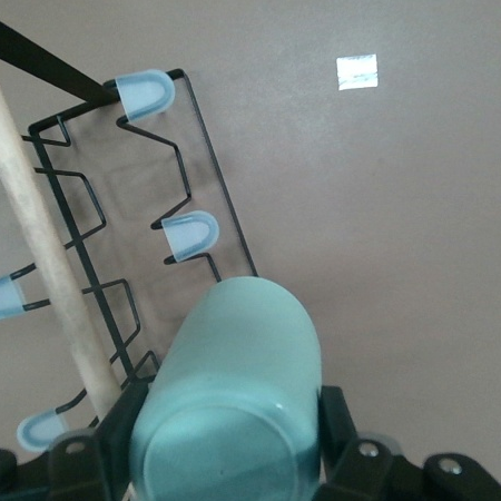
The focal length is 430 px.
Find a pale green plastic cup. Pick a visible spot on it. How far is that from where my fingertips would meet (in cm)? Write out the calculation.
Where the fingertips would meet: at (237, 405), depth ≈ 16.4 cm
Pale green plastic cup: at (224, 436), depth ≈ 12.2 cm
Ahead = object depth - fingertip depth = 12.2 - 16.4 = -4.2 cm
Right of the fingertips ≈ -0.1 cm
Down from the fingertips ≈ -0.6 cm
Total distance = √(ahead² + right² + down²) = √((-4.2)² + (-0.1)² + (-0.6)²) = 4.2 cm
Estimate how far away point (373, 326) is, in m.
0.360
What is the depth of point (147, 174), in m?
0.347
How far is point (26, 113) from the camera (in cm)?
34.3
